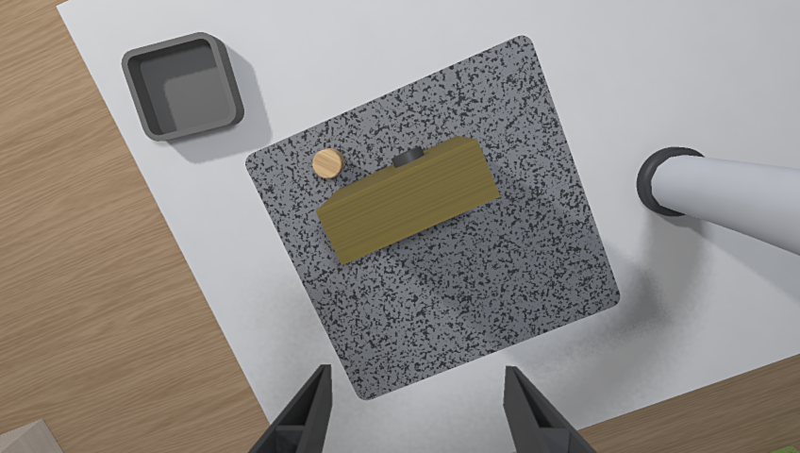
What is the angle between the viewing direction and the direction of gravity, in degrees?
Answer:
12
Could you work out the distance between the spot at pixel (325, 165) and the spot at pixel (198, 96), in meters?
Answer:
0.19
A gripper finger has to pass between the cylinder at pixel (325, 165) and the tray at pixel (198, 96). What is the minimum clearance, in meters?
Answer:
0.11
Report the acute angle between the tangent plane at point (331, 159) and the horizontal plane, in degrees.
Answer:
0
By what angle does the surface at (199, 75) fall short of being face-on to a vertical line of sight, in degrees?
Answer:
0
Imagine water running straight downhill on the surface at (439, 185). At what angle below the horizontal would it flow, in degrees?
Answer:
0
